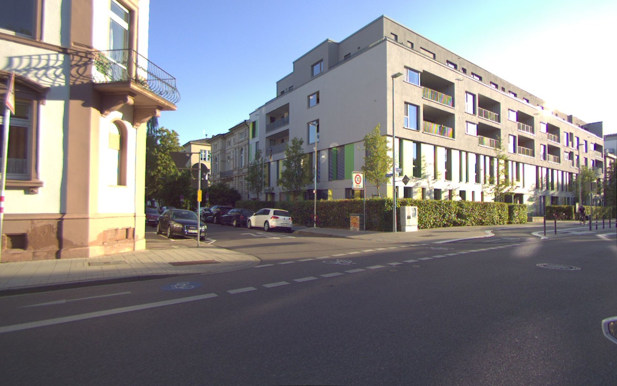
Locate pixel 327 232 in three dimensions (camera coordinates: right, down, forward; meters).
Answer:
(0.94, 2.00, 17.91)

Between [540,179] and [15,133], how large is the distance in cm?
5258

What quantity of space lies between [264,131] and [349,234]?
88.0ft

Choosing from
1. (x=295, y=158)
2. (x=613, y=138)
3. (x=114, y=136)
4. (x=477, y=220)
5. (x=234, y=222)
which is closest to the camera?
(x=114, y=136)

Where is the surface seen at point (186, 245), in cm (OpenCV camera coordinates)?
(-458, 177, 1168)

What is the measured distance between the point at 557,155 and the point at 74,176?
5767 cm

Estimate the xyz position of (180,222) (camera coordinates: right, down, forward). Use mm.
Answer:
(-6213, 1253, 15044)

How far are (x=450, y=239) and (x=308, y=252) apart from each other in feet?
22.5

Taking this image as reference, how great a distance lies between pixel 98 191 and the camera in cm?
928

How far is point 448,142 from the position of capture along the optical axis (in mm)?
29536

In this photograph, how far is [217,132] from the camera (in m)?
52.7

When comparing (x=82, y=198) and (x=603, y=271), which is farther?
(x=82, y=198)

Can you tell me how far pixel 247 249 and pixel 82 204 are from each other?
193 inches

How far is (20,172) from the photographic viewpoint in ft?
26.8

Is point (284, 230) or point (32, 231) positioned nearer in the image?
point (32, 231)

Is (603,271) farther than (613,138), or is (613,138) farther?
(613,138)

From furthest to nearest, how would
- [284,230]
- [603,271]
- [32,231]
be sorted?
1. [284,230]
2. [32,231]
3. [603,271]

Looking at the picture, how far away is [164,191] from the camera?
193ft

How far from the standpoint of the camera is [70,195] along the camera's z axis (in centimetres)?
854

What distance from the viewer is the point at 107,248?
9.45 meters

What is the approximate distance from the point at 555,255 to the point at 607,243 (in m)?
4.97

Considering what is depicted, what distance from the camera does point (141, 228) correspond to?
35.9 feet

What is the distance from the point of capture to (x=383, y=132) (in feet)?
80.2
